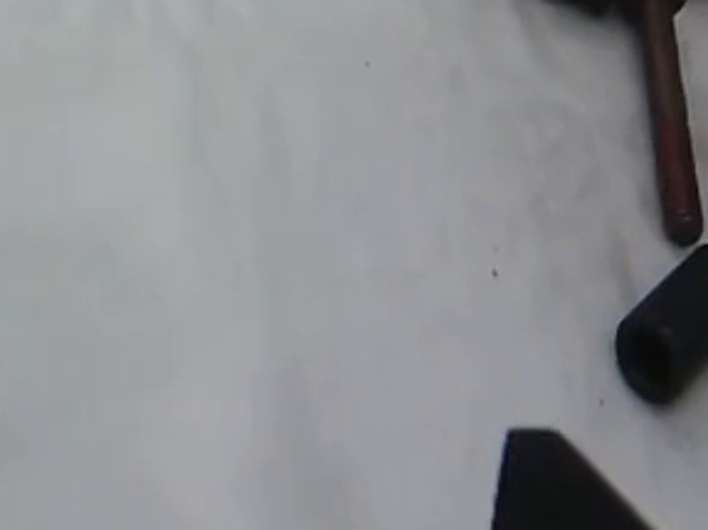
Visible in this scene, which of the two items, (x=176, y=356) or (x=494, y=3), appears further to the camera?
(x=494, y=3)

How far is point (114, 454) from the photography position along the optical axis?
20.9 cm

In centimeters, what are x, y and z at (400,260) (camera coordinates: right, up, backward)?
(0.9, 0.1, -25.1)

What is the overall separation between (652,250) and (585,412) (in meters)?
0.049

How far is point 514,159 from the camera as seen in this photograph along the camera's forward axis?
278mm

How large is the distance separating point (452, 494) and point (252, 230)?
6.3cm

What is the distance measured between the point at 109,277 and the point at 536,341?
0.086m

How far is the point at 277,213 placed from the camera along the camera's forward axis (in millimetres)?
249

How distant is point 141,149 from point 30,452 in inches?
2.81

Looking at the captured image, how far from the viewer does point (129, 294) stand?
0.227 m

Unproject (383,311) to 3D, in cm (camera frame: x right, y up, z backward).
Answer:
(0.6, -0.9, -24.2)

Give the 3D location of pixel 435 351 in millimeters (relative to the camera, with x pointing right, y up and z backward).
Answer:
(15, -16, -240)

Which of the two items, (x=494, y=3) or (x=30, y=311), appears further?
(x=494, y=3)

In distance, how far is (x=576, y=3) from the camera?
12.32 inches

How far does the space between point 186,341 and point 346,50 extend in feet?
0.299

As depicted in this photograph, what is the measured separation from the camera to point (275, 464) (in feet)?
0.712

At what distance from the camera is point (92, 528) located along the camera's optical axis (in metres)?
0.202

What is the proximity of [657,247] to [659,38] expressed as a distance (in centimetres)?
5.8

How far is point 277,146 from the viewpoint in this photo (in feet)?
0.854

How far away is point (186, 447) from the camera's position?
0.214 metres
